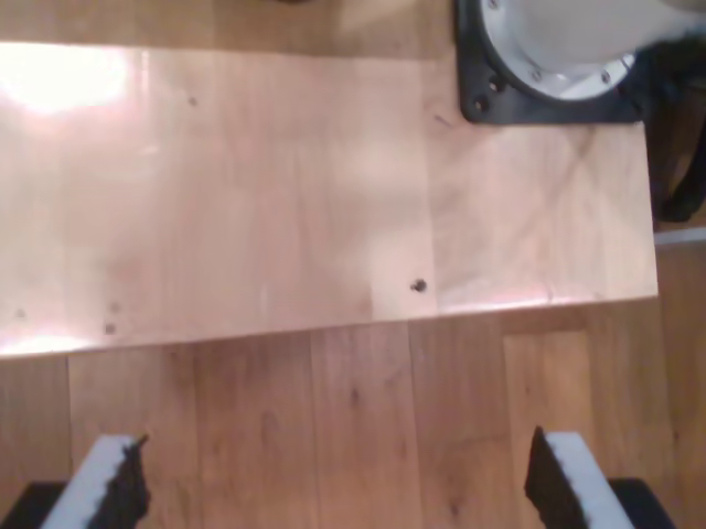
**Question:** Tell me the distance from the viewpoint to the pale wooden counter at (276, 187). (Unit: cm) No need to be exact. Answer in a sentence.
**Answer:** From where the picture was taken, the pale wooden counter at (276, 187) is about 39 centimeters away.

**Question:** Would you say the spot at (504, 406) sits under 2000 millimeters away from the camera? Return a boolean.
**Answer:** true

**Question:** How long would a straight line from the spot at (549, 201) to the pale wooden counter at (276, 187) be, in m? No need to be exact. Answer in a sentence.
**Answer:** Measured point to point, the spot at (549, 201) and the pale wooden counter at (276, 187) are 0.19 meters apart.

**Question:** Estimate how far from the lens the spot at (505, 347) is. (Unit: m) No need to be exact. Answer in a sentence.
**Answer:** In this image, the depth of the spot at (505, 347) is roughly 1.25 meters.

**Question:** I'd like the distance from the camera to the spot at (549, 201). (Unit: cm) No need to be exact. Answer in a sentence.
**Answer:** The spot at (549, 201) lies at roughly 45 centimeters from the camera.

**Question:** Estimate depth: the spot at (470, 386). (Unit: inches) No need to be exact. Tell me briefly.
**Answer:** The spot at (470, 386) sits 48 inches from the camera.

